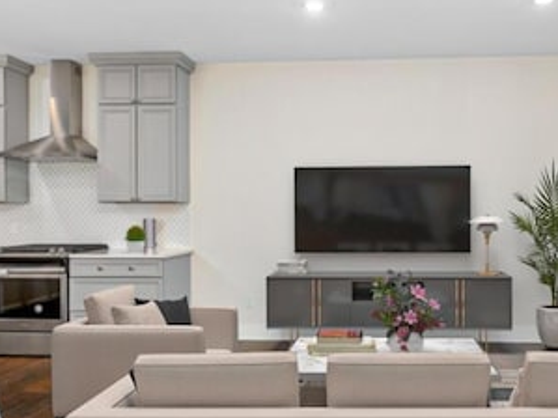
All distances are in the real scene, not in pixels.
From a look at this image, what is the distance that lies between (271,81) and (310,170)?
0.98 m

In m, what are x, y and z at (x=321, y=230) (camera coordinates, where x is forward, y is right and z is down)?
(5.78, 0.42, 0.21)

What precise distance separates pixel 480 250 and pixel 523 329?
2.77 ft

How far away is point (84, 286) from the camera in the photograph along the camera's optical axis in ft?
18.2

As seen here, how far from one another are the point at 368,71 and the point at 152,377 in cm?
443

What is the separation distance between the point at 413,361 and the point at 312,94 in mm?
4335

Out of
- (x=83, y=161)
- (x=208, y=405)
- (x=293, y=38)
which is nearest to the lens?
(x=208, y=405)

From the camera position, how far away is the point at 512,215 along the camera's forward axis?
18.0 ft

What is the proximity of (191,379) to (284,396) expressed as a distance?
1.01 feet

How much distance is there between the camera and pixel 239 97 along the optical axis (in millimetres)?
6097

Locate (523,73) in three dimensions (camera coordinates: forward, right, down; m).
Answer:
(5.59, 2.31, -1.28)

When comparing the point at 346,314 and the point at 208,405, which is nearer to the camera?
the point at 208,405

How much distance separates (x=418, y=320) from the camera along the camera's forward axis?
133 inches

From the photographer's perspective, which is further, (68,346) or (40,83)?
(40,83)

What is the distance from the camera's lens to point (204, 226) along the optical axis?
6134 mm

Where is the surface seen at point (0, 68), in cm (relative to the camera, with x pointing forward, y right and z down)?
(614, -256, -131)

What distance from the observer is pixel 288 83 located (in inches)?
237

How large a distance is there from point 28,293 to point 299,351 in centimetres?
293

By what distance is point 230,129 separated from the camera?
6099 millimetres

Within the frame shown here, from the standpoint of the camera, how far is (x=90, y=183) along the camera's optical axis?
6336 mm

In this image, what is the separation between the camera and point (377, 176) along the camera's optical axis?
18.6ft

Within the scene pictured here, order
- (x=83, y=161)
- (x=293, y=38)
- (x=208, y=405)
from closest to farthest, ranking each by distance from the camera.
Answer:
1. (x=208, y=405)
2. (x=293, y=38)
3. (x=83, y=161)
